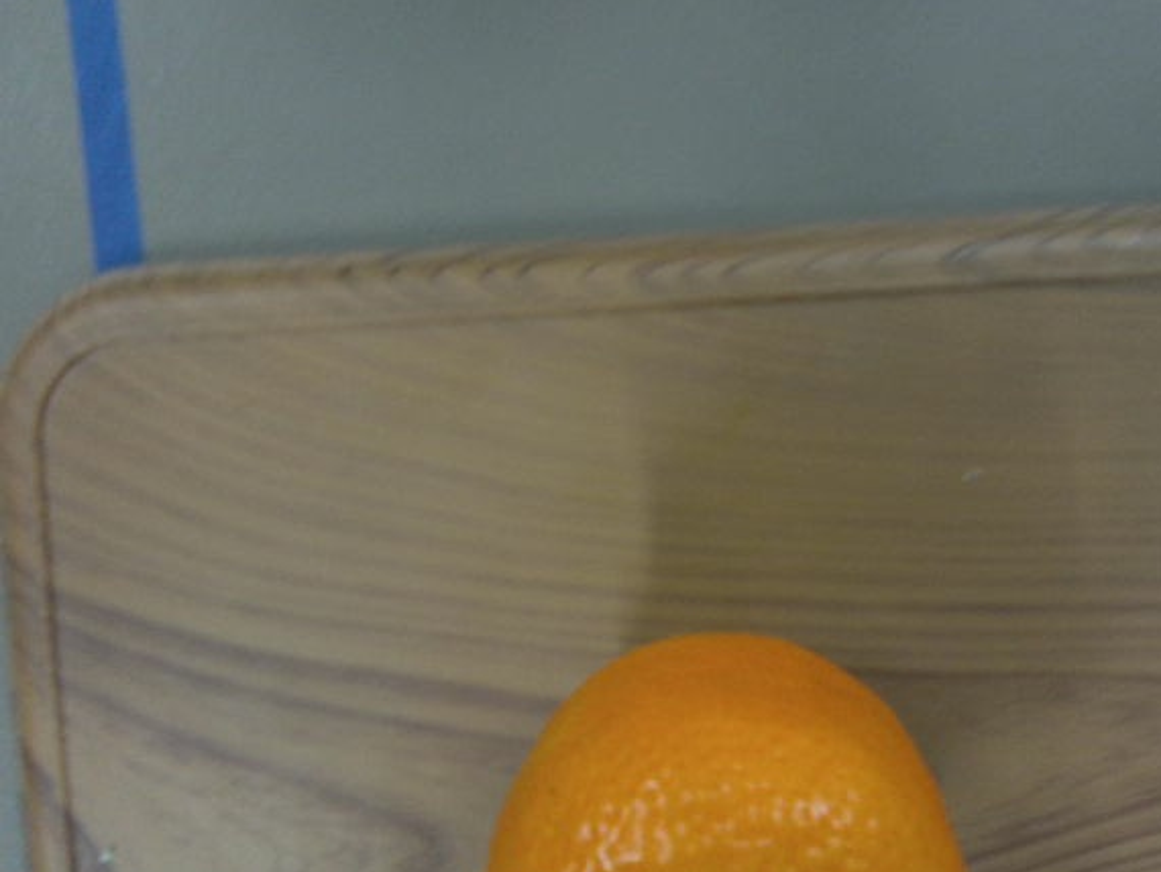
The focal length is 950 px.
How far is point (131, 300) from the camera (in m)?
0.182
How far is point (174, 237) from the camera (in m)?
0.188
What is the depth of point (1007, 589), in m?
0.181
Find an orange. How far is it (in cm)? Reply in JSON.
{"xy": [717, 765], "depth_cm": 12.9}
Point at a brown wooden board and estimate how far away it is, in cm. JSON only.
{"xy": [341, 510], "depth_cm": 18.2}
